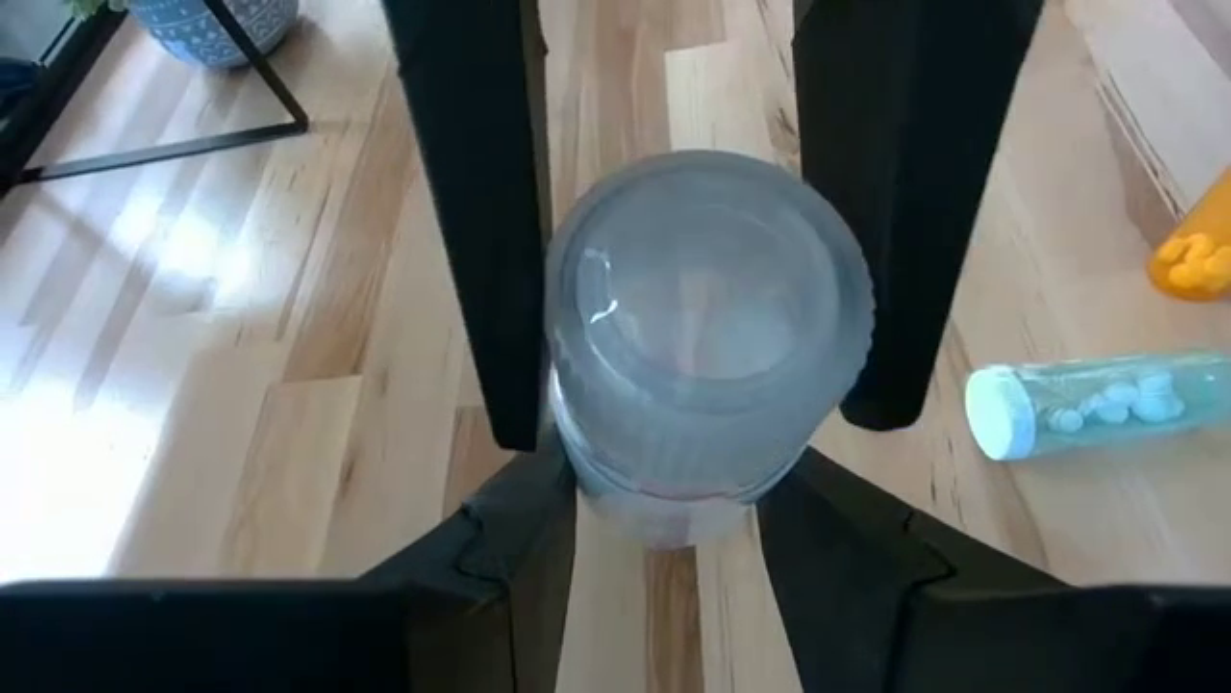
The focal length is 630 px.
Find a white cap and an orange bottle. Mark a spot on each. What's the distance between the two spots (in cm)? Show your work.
White cap: at (997, 405), depth: about 18.0 cm
Orange bottle: at (1189, 262), depth: about 19.7 cm
Gap in the image plane: about 8.4 cm
Depth gap = 19.7 - 18.0 = 1.7 cm
Straight-line distance = sqrt(gap in the image plane^2 + depth gap^2) = sqrt(8.4^2 + 1.7^2) = 8.6 cm
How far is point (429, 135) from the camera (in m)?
0.07
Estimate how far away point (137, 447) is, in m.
0.26
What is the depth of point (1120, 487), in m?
0.18
